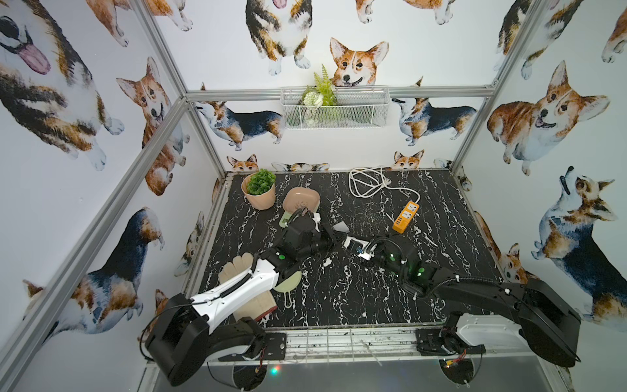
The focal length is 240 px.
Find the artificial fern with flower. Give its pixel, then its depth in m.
(320, 97), 0.832 m
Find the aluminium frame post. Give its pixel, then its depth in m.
(531, 8), 0.759 m
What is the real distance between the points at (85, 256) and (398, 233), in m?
0.937
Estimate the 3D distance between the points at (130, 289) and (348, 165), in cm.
96.5
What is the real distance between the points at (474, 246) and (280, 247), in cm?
78.2
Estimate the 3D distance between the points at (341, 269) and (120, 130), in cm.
80.0
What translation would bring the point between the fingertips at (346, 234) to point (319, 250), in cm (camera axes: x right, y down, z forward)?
-8.3, 3.0, -9.4
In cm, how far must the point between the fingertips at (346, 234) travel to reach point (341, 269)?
20.6
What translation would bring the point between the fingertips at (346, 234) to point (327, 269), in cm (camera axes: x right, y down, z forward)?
-6.4, 15.5, 13.7
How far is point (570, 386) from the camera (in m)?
0.684
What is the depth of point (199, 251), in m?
1.022
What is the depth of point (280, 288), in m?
0.869
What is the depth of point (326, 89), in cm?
83.1
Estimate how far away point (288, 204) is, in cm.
106.1
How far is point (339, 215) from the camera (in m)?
1.076
